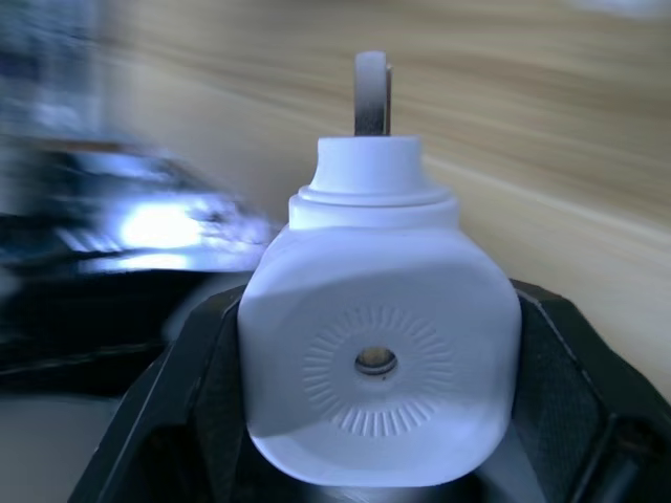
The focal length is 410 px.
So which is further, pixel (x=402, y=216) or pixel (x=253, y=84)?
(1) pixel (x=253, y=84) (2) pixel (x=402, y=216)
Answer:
(1) pixel (x=253, y=84)
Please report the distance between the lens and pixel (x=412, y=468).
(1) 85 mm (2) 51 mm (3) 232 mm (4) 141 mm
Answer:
(1) 85 mm
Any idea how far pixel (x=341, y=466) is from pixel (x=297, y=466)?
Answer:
9 mm
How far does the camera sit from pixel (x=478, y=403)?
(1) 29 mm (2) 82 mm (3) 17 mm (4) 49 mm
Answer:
(2) 82 mm
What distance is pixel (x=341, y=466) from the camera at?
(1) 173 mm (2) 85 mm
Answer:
(2) 85 mm
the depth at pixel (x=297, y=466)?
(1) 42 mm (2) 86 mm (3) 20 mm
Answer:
(2) 86 mm
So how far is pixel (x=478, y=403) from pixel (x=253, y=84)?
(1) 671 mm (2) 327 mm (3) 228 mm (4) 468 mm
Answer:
(2) 327 mm
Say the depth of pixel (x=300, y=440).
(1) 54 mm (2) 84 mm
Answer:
(2) 84 mm
